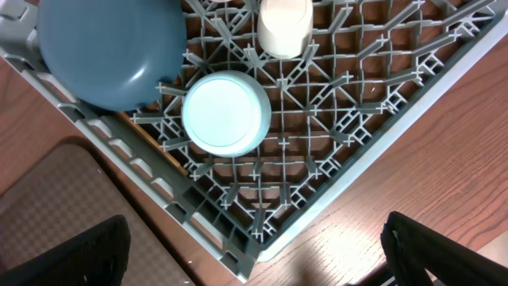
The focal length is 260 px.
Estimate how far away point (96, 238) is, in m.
0.076
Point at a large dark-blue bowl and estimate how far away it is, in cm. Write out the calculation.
Location: (111, 52)
Endpoints: (42, 55), (182, 55)
Span in the image = 182 - 42 = 140 px
True span: about 17.7 cm
Depth = focal length * true span / span in the image = 260 * 17.7 / 140 = 32.9 cm
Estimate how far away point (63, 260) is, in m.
0.064
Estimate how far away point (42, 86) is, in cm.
32.9
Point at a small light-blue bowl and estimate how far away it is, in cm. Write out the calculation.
Location: (226, 113)
Endpoints: (181, 114), (271, 114)
Span in the image = 271 - 181 = 90 px
True span: about 11.2 cm
Depth = focal length * true span / span in the image = 260 * 11.2 / 90 = 32.4 cm
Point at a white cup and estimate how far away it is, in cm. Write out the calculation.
Location: (283, 28)
Endpoints: (257, 29), (311, 29)
Span in the image = 311 - 257 = 54 px
True span: about 6.3 cm
Depth = focal length * true span / span in the image = 260 * 6.3 / 54 = 30.3 cm
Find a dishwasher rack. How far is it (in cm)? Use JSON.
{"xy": [313, 208], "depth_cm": 38.0}
